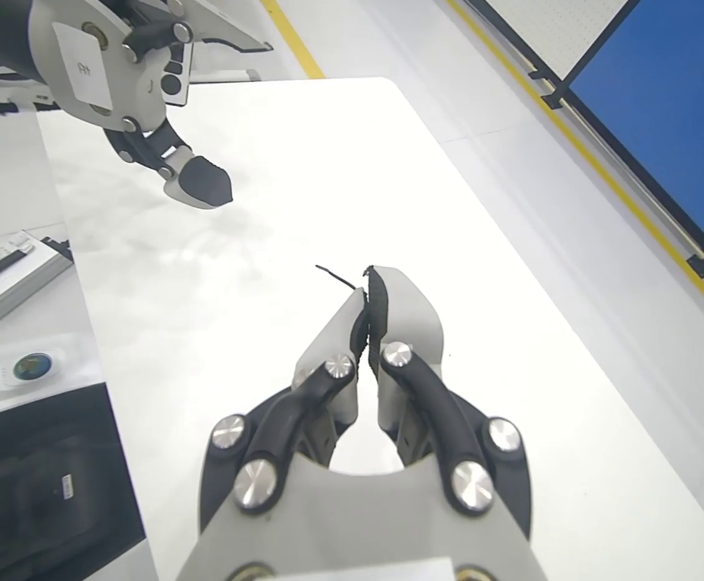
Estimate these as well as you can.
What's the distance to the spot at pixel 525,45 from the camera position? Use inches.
77.3 inches

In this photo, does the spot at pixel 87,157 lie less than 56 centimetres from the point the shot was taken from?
yep

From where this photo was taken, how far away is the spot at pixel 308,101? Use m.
0.523 metres

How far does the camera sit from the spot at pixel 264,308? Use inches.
14.1 inches

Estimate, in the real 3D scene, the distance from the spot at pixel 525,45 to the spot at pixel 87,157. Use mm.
2792 millimetres

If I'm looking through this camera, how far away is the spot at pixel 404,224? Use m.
0.453 metres

